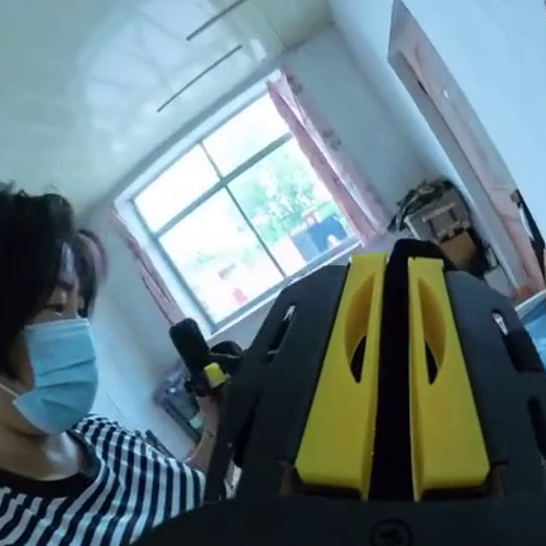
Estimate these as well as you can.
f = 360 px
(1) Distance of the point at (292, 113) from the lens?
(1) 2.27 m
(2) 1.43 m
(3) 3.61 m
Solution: (3) 3.61 m
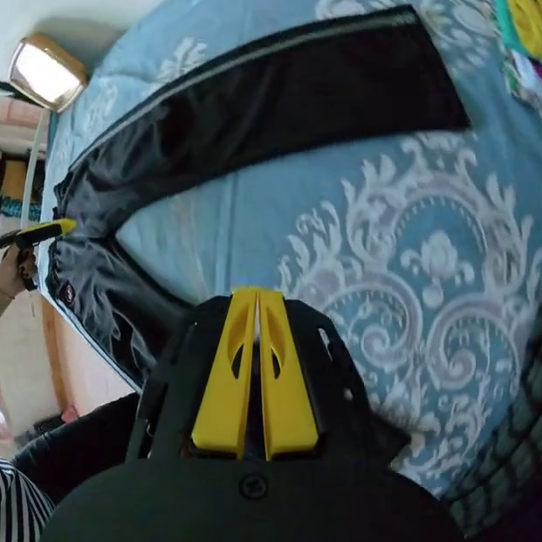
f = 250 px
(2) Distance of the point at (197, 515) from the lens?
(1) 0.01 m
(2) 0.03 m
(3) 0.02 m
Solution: (2) 0.03 m
